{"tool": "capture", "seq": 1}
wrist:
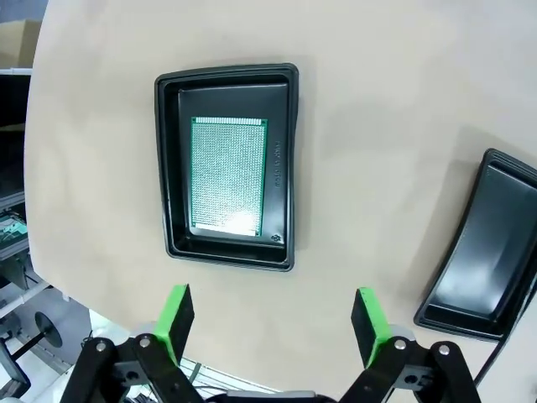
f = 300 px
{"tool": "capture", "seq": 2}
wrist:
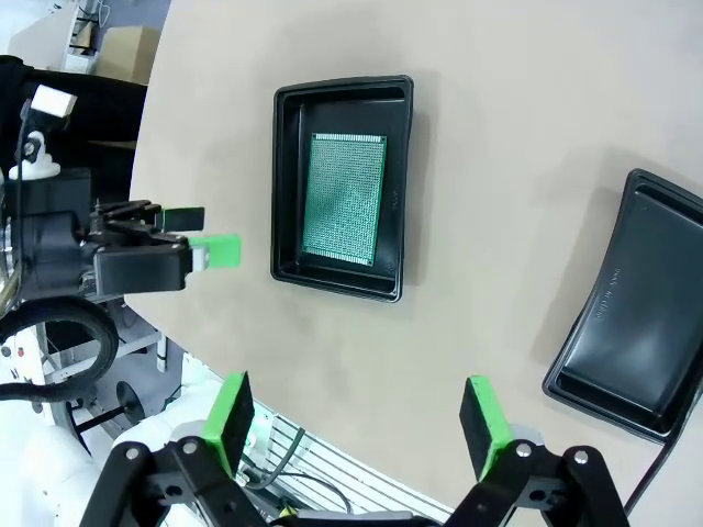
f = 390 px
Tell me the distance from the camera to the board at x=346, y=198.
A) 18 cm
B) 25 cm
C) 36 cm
C
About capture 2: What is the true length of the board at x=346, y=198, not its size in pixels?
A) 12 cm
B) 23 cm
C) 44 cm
A
